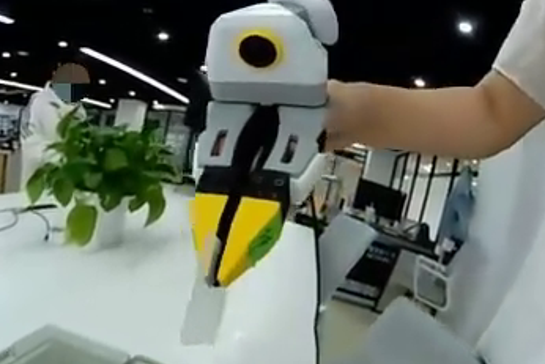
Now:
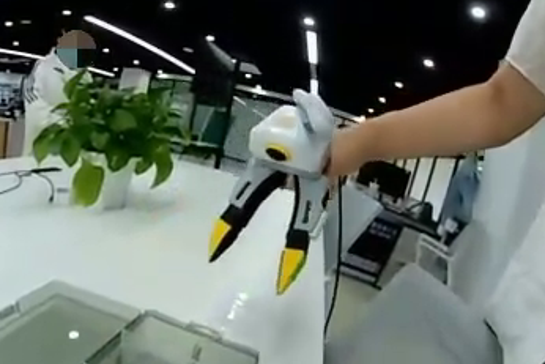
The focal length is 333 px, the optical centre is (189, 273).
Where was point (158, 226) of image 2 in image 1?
[152, 264]
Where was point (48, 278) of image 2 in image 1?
[42, 322]
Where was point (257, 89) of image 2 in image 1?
hidden
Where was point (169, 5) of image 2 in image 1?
[162, 36]
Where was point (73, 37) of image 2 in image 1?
[68, 70]
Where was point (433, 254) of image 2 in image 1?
[431, 275]
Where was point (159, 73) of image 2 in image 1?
[155, 103]
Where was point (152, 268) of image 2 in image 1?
[144, 309]
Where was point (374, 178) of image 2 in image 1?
[370, 202]
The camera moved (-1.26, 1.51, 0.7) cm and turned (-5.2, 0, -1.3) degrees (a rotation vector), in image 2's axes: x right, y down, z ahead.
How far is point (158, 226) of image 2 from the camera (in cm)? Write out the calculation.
Same point in image 1: (152, 264)
Lens distortion: small
Without the rotation = (152, 264) rotated by (5.2, 0, 1.3) degrees = (152, 233)
Parallax in y = 233 - 226 = 7 px, too small to triangulate
Estimated depth ≈ 69.8 cm
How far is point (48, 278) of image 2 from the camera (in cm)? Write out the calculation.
Same point in image 1: (42, 322)
Lens distortion: too large to triangulate
Estimated depth ≈ 41.1 cm
